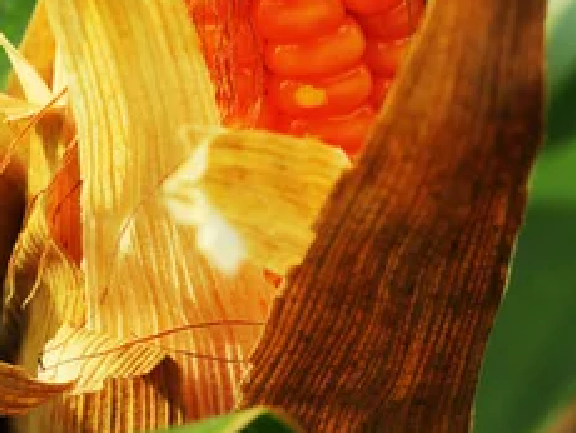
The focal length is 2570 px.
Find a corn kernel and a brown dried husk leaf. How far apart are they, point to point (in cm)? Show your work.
Corn kernel: pixel (316, 53), depth ≈ 27.6 cm
Brown dried husk leaf: pixel (103, 78), depth ≈ 26.1 cm
Difference in the image plane ≈ 2.2 cm
Depth difference = 27.6 - 26.1 = 1.5 cm
Straight-line distance = √(difference in the image plane² + depth difference²) = √(2.2² + 1.5²) = 2.7 cm
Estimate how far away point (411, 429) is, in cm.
27.0
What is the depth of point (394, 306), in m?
0.259
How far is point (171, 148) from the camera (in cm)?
26.0
